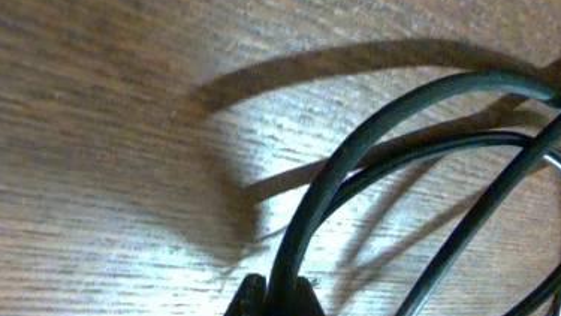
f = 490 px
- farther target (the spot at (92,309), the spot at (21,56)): the spot at (92,309)
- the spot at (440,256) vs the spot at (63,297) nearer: the spot at (63,297)
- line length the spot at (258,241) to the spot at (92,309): 1.4in
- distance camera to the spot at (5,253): 3.3in
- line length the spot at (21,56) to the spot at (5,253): 1.4in
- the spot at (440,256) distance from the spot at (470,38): 2.1in
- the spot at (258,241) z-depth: 4.0in
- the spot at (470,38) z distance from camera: 3.6in
